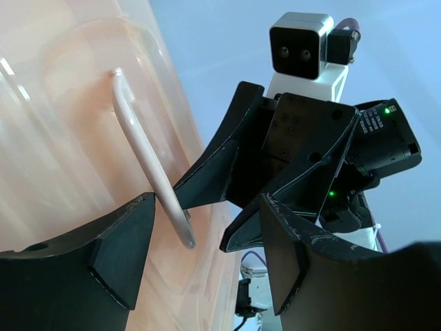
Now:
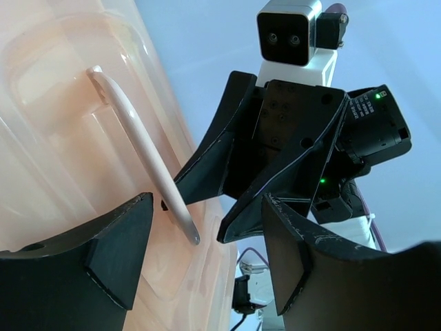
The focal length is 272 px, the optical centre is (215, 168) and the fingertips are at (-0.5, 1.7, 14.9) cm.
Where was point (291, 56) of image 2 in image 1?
[301, 70]
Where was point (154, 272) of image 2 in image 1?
[165, 267]
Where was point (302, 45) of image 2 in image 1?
[313, 60]
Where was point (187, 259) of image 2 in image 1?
[192, 259]
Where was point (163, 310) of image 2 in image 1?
[173, 303]
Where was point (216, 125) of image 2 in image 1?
[222, 133]
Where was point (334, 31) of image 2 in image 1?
[345, 47]
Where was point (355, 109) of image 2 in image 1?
[364, 124]
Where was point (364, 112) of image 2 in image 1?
[374, 127]
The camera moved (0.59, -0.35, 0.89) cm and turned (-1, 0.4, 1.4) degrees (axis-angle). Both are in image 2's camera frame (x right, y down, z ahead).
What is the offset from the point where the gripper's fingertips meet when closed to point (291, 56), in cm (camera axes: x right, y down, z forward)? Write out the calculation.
Match in image 1: (301, 70)
Lens distortion: small
Without the rotation = (301, 70) rotated by (1, -0.4, -1.4) degrees = (297, 63)
Disparity in y = 63 - 56 = 7 px, too small to triangulate
Estimated depth ≈ 20.7 cm
Right of the camera = (x - centre x) × depth / focal length = (291 - 215) × 20.7 / 272 = 5.8 cm
Down from the camera = (y - centre y) × depth / focal length = (56 - 168) × 20.7 / 272 = -8.5 cm
Offset = (right, down, depth) - fingertips = (5.8, -8.5, 20.7) - (-0.5, 1.7, 14.9) = (6.3, -10.2, 5.8) cm
Between the fingers? no
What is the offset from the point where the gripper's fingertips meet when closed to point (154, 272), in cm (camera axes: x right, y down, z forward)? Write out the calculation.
Match in image 1: (165, 267)
Lens distortion: small
Without the rotation = (165, 267) rotated by (1, -0.4, -1.4) degrees = (166, 263)
Disparity in x = 166 - 154 = 12 px
Pixels from centre = 166 - 215 = -49 px
Depth = (focal length × move right - pixels from centre × move ahead) / disparity = (272 × 0.59 - (-49) × 0.89) / 12 = (160.48 - (-43.61)) / 12 = 204.09 / 12 = 17.0 cm
Right of the camera = (x - centre x) × depth / focal length = (154 - 215) × 17.0 / 272 = -3.8 cm
Down from the camera = (y - centre y) × depth / focal length = (272 - 168) × 17.0 / 272 = 6.5 cm
Offset = (right, down, depth) - fingertips = (-3.8, 6.5, 17.0) - (-0.5, 1.7, 14.9) = (-3.3, 4.8, 2.1) cm
Between the fingers? no
